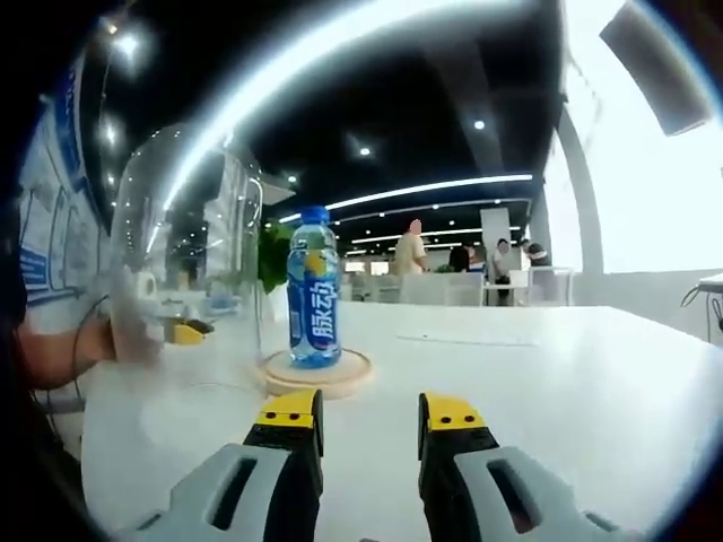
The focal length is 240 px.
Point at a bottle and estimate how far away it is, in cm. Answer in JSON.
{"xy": [312, 264], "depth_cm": 28.0}
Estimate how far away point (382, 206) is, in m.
4.743
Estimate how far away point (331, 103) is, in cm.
211.5
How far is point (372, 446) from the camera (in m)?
0.149
